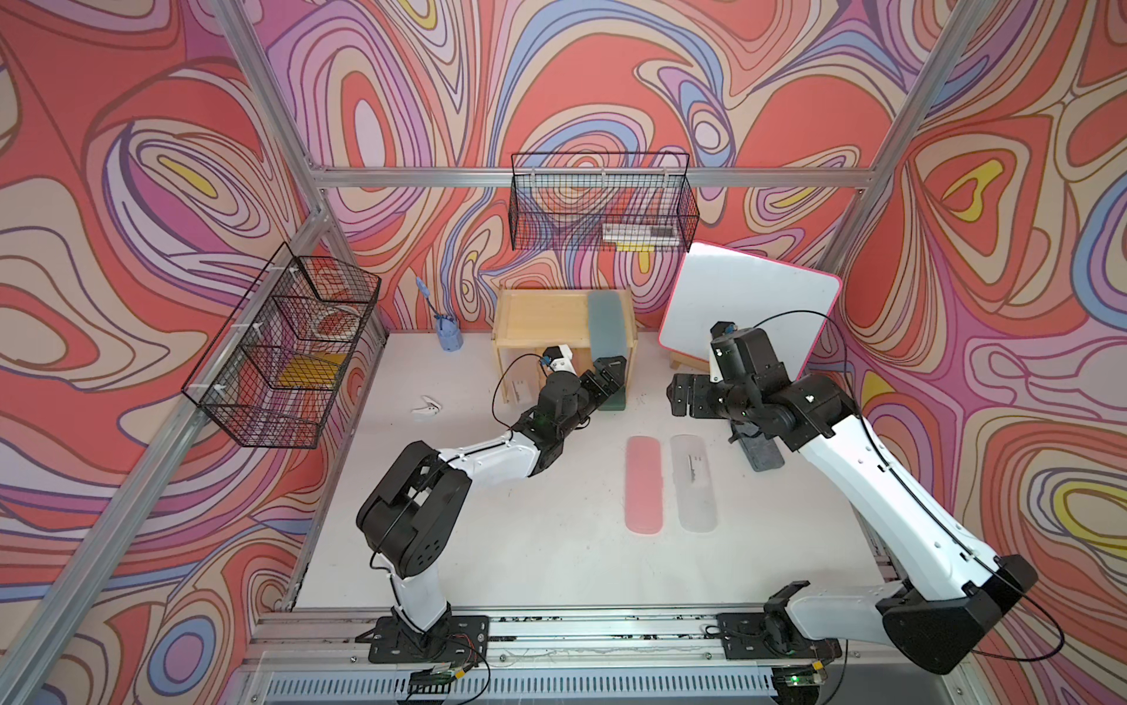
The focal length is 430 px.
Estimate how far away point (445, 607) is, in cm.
65.0
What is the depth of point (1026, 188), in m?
0.626
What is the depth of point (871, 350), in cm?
94.7
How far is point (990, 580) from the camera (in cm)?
38.9
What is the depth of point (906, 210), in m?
0.845
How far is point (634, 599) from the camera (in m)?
0.796
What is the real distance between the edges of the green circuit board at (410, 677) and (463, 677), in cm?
9.2
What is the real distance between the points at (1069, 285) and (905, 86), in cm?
47.9
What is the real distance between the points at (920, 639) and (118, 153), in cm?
105.7
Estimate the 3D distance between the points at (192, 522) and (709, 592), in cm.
86.7
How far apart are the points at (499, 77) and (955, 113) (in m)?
0.808
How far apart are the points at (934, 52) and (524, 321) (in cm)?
88.4
